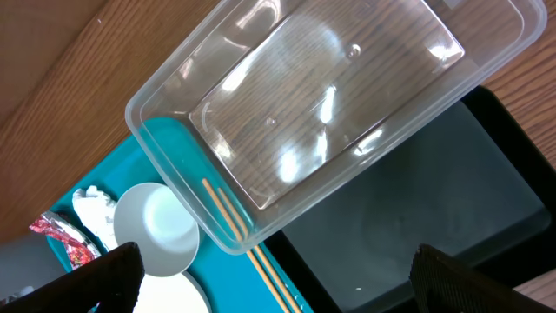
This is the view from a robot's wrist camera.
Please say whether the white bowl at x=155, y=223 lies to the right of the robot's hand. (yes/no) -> no
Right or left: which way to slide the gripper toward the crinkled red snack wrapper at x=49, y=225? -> left
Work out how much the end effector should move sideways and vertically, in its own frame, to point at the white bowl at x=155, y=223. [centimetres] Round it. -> left: 16 and down: 17
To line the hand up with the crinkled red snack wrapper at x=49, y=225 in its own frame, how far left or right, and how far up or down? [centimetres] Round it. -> left: 32 and down: 18
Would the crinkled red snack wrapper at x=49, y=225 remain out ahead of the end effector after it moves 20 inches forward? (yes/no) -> no
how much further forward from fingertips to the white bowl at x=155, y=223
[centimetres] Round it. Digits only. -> 23
